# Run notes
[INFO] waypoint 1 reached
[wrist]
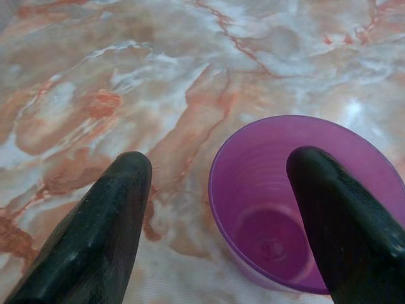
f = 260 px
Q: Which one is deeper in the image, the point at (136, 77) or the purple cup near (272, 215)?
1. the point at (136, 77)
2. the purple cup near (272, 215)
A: 1
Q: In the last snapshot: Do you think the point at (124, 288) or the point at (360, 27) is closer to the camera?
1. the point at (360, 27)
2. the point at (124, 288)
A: 2
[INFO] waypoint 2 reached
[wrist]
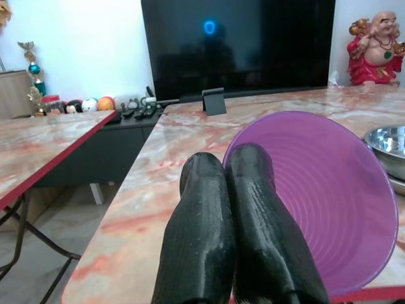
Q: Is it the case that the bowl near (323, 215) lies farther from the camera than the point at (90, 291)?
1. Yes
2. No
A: 2
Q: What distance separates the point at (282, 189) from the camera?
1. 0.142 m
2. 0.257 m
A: 1
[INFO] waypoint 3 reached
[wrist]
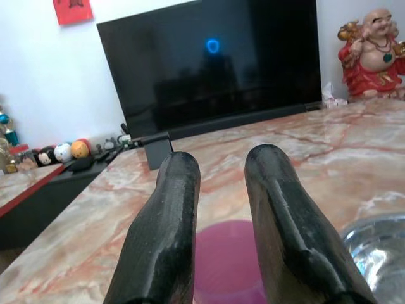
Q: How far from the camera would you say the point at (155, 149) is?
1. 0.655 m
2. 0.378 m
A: 1
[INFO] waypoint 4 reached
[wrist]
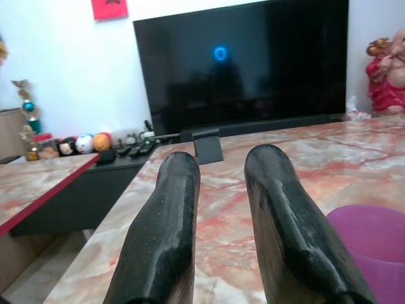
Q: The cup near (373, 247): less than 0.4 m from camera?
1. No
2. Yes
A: 2
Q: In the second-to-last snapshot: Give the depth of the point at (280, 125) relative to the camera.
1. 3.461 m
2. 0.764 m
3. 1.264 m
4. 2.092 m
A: 2
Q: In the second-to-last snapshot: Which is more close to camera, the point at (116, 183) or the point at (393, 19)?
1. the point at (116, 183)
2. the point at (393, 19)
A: 1
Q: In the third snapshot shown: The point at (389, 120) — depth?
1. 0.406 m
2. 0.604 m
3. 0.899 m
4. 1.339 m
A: 2
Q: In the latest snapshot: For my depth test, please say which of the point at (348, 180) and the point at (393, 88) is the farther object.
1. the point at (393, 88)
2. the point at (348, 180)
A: 1
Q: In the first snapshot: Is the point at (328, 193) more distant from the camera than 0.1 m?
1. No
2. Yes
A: 1
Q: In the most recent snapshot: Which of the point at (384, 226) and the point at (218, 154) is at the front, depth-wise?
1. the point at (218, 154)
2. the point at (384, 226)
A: 2
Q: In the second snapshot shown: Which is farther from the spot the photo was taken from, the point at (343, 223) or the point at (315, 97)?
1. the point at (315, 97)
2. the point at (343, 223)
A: 1
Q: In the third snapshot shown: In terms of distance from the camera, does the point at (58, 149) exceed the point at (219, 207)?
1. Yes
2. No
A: 1
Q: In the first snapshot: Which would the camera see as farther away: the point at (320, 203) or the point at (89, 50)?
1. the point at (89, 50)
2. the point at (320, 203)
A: 1
